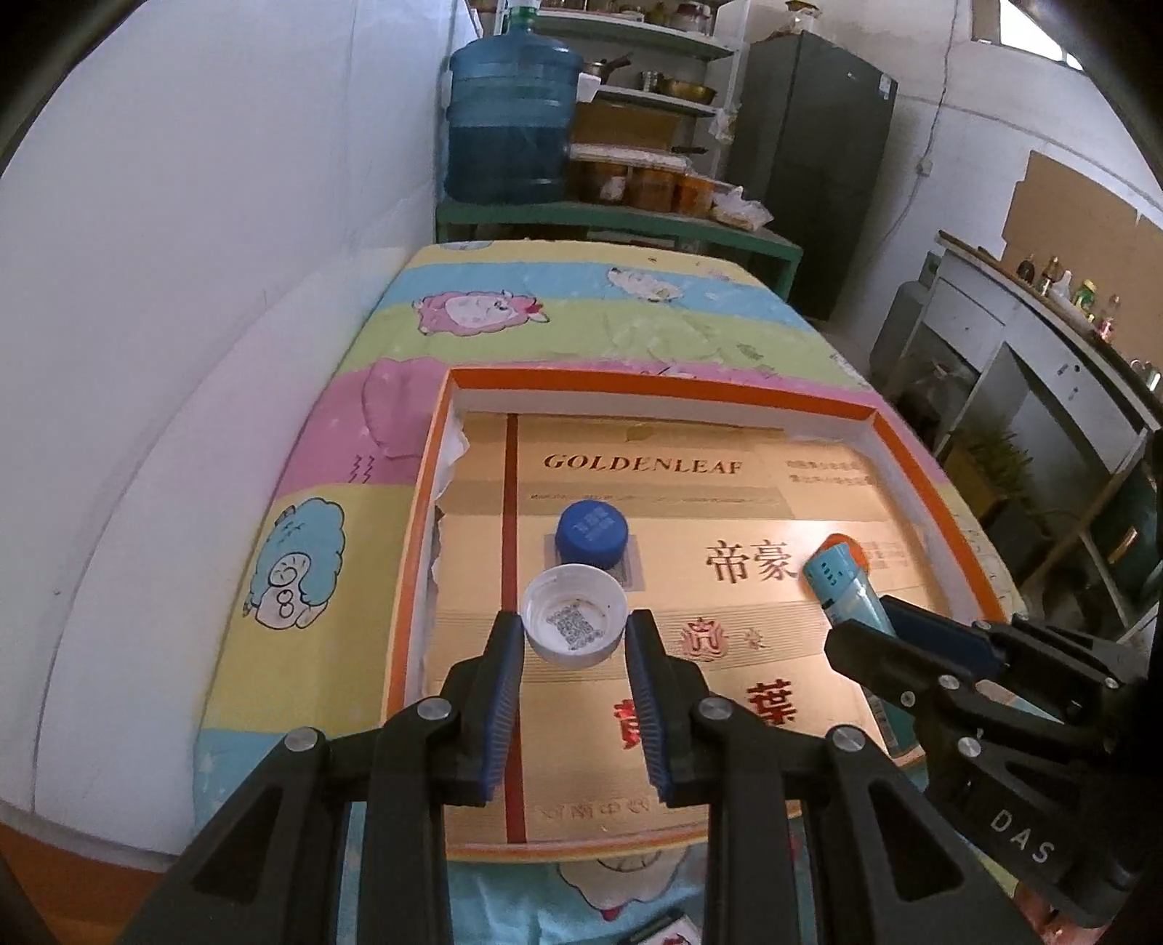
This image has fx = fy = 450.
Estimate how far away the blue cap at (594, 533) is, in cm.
18.5
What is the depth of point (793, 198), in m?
1.409
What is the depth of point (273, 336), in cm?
20.6
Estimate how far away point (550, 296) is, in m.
0.401
